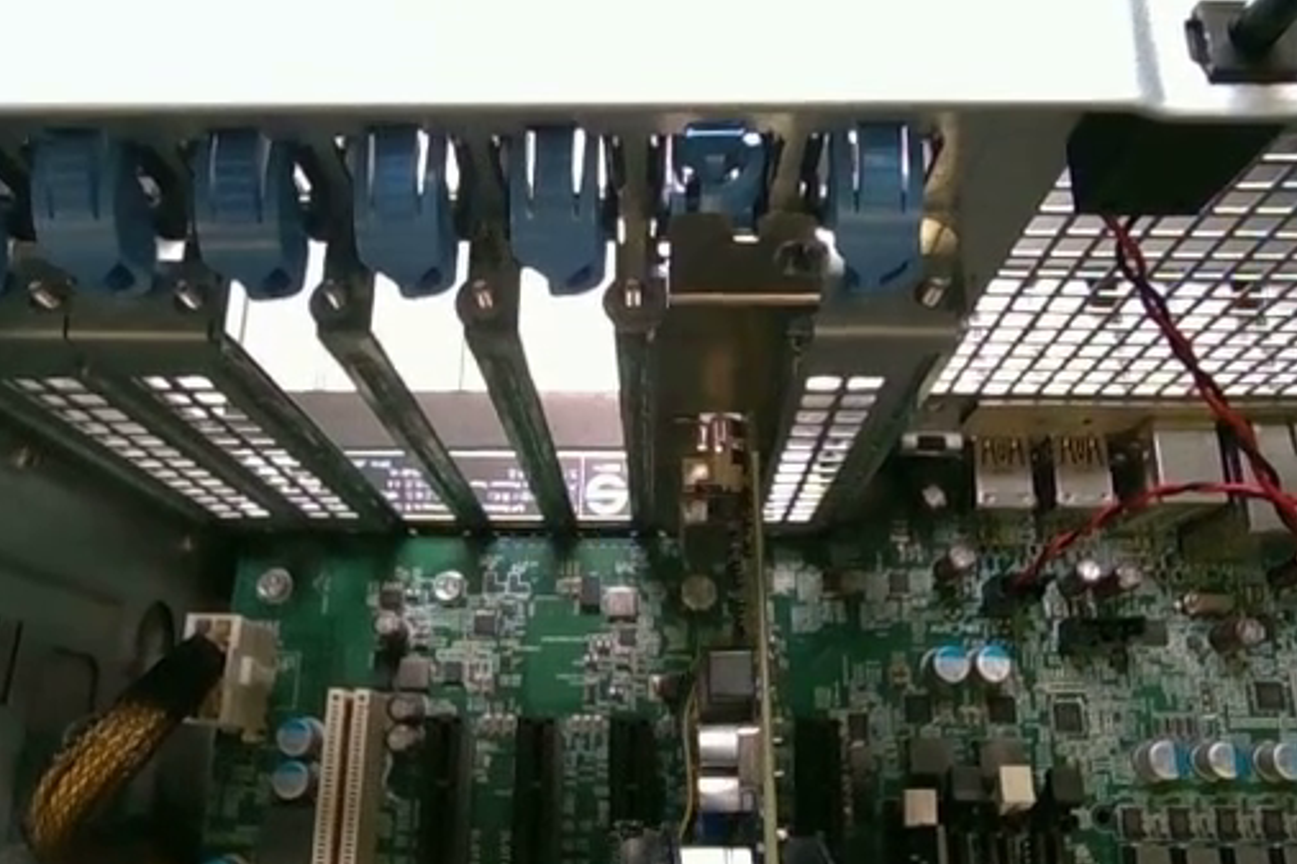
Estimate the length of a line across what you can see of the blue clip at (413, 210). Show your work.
True size ~ 1.2 cm
Edges: (355, 215), (453, 208)
Size in pixels = sqrt((453 - 355)**2 + (215 - 208)**2) = 98 px
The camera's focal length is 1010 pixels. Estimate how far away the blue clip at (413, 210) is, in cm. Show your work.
Depth = focal length * true size / size in pixels = 1010 * 1.2 / 98 = 12.4 cm
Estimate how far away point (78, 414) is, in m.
0.165
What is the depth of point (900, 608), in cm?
23.3
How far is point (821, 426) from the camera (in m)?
0.169
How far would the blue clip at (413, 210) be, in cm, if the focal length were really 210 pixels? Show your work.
Depth = focal length * true size / size in pixels = 210 * 1.2 / 98 = 2.6 cm
